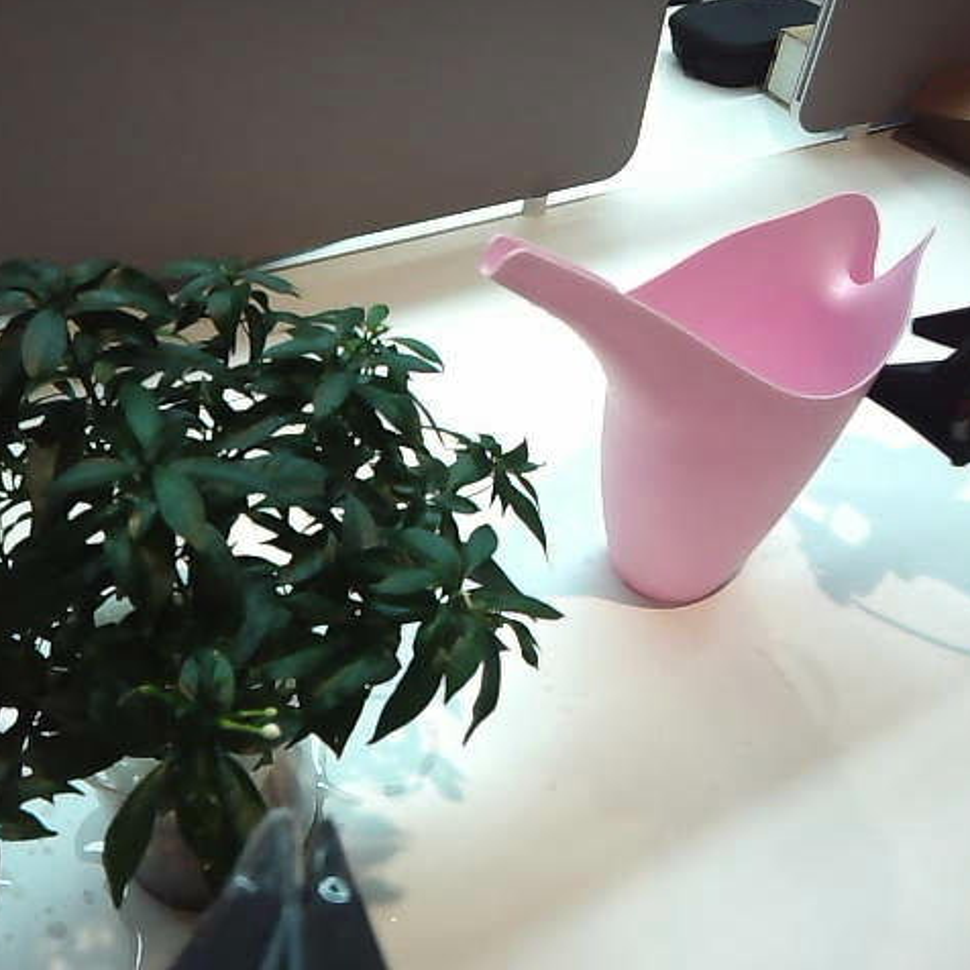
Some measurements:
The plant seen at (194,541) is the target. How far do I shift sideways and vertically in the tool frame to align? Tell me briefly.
Move 1.4 in left and 1.3 in down.
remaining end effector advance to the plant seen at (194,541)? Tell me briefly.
The plant seen at (194,541) is 4.3 in ahead.
